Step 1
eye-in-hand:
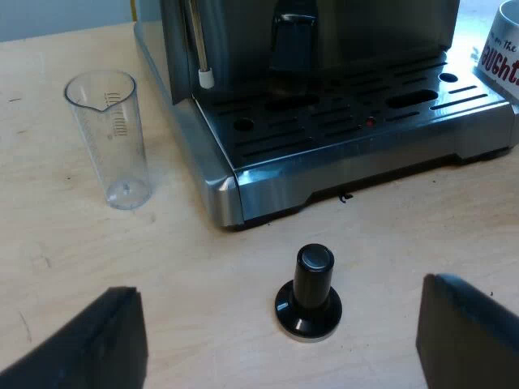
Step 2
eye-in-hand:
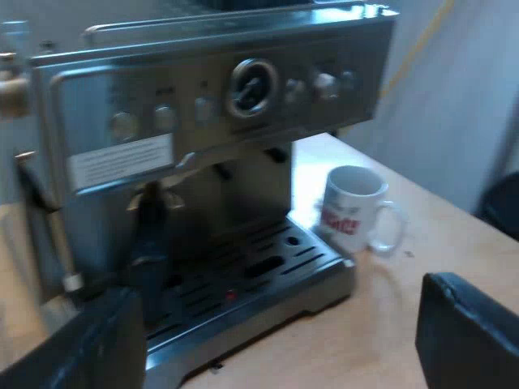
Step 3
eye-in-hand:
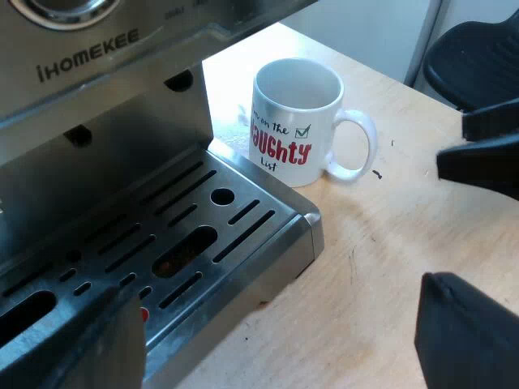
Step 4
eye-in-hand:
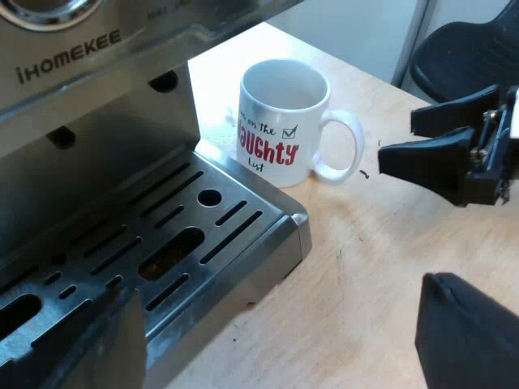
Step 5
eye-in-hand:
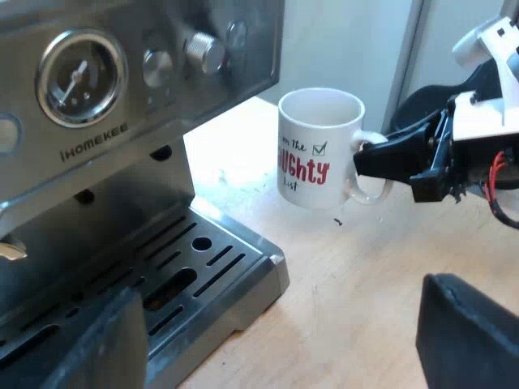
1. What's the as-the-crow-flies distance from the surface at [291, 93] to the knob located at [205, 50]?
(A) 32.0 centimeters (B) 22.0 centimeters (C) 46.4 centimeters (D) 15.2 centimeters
(B)
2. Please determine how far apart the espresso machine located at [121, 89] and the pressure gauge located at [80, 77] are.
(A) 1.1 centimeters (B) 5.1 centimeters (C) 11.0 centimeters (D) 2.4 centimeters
(D)
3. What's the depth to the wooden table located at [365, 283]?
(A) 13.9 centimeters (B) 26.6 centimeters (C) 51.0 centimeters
(C)
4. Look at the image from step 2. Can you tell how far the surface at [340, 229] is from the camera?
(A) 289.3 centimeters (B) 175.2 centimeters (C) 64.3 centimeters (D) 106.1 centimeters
(C)
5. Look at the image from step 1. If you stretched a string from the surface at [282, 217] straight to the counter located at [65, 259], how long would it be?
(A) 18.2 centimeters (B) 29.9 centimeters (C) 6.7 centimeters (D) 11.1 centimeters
(A)
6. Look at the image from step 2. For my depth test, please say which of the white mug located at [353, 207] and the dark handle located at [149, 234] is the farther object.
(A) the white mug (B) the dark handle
(A)
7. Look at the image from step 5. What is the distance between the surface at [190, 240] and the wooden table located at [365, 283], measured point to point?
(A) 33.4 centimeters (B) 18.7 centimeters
(B)
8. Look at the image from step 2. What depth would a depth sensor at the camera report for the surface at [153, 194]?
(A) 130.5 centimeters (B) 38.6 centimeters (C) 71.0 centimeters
(B)
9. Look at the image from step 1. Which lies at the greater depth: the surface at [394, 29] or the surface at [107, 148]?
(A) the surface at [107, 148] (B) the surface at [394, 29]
(B)
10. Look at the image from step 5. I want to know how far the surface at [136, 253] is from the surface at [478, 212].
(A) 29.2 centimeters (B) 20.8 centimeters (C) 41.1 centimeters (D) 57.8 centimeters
(C)
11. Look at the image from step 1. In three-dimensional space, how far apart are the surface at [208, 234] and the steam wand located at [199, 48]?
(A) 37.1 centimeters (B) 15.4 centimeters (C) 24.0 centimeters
(B)
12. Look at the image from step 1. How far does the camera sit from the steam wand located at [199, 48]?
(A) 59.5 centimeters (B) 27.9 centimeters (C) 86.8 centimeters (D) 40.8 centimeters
(D)
